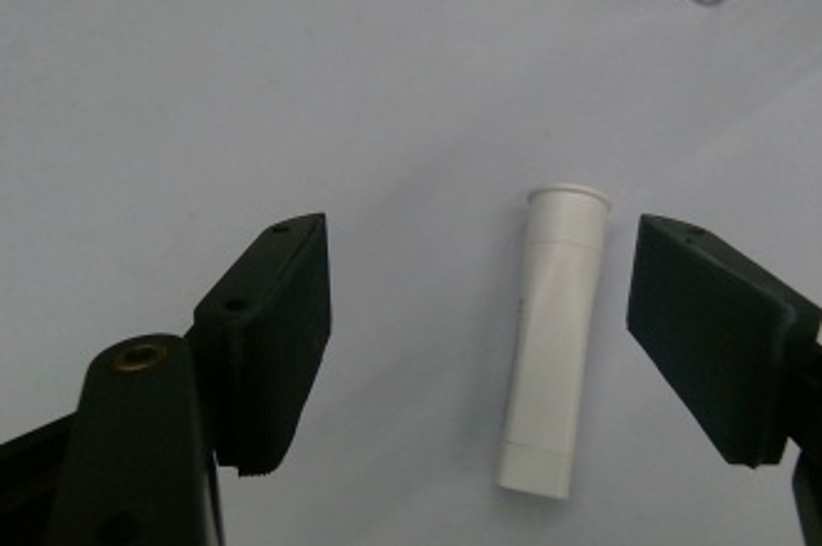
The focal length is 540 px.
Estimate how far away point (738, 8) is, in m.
0.21
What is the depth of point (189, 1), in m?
0.23
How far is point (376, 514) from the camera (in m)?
0.17
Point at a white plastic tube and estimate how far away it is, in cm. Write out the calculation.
Position in the image: (569, 207)
Edge pixels: (527, 491), (572, 184)
Size in pixels = √((572 - 527)² + (491 - 184)²) = 310 px
Physical size ≈ 8.8 cm
Depth = focal length · physical size / size in pixels = 540 · 8.8 / 310 = 15.3 cm
